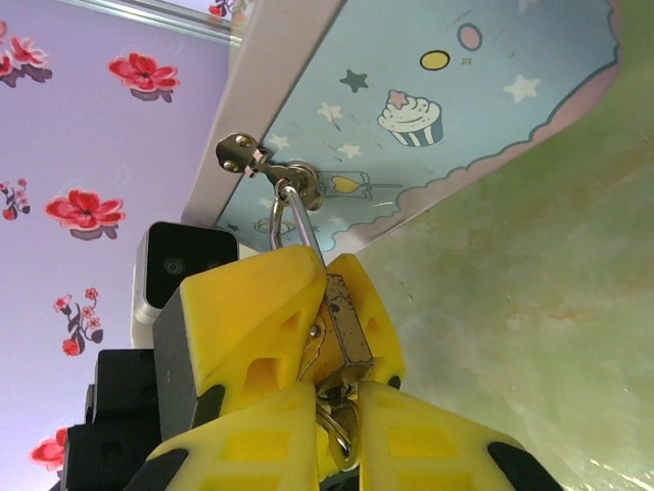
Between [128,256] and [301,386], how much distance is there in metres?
0.73

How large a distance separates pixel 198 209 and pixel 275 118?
0.08 m

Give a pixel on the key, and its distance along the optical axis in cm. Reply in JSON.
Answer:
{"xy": [342, 425], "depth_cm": 10.2}

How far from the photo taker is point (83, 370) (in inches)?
26.60

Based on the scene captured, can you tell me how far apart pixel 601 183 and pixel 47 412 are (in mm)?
818

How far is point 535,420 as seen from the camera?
148mm

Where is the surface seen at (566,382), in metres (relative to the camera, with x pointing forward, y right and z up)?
(0.138, 0.083, -0.048)

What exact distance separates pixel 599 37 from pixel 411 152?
1.93 inches

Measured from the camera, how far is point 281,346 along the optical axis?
0.09 meters

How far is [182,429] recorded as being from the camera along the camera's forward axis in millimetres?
92

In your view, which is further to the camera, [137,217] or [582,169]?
[137,217]

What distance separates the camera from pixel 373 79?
94 millimetres

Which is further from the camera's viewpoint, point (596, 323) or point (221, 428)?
point (596, 323)

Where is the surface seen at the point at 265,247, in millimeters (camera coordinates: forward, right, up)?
(200, -32, 0)

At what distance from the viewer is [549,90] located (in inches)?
3.51

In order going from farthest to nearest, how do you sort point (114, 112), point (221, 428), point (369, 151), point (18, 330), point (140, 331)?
point (114, 112) → point (18, 330) → point (140, 331) → point (369, 151) → point (221, 428)

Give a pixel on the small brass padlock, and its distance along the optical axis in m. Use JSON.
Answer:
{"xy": [345, 319], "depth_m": 0.094}

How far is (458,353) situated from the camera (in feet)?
0.61

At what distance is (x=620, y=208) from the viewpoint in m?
0.12
